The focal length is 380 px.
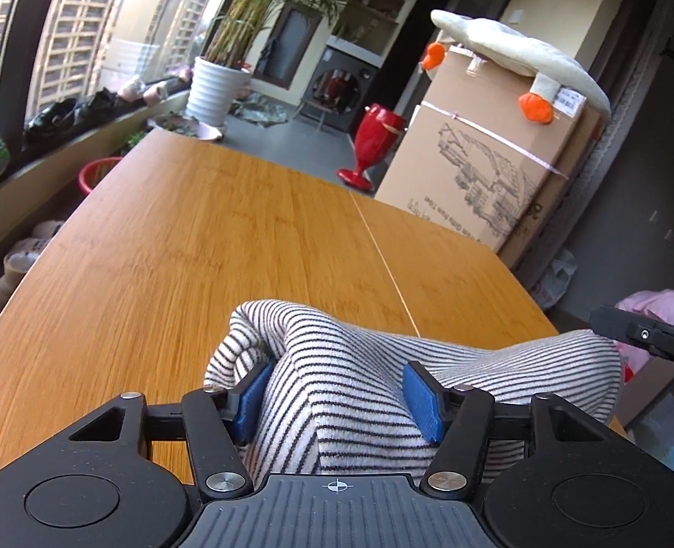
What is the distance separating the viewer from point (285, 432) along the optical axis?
10.6 cm

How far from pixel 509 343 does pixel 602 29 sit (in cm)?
130.0

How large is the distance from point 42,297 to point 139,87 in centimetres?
154.8

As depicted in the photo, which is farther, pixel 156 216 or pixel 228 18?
pixel 228 18

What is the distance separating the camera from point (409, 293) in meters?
0.329

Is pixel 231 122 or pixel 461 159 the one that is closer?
pixel 461 159

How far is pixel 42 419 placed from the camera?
0.106m

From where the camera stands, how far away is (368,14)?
3361mm

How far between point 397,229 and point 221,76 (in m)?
1.709

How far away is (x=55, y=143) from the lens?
0.815 m

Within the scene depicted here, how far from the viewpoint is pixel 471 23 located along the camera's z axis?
0.803 metres

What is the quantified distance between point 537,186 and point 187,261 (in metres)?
0.791

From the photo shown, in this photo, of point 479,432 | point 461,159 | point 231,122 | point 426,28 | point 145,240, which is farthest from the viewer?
point 426,28

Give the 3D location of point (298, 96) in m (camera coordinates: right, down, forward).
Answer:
(-0.404, -1.858, 3.611)

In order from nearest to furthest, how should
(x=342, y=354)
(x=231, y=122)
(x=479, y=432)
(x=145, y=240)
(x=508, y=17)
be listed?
(x=479, y=432) < (x=342, y=354) < (x=145, y=240) < (x=508, y=17) < (x=231, y=122)

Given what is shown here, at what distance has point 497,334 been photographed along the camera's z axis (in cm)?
34.2

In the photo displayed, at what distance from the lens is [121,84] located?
128.3cm

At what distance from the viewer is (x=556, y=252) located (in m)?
1.360

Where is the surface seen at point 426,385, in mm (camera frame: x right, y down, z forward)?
(28, 35, 112)

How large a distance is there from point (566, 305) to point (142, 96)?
2493 millimetres

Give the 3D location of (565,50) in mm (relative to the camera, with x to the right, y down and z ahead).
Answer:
(802, -790, 968)

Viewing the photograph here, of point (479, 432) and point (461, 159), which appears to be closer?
point (479, 432)
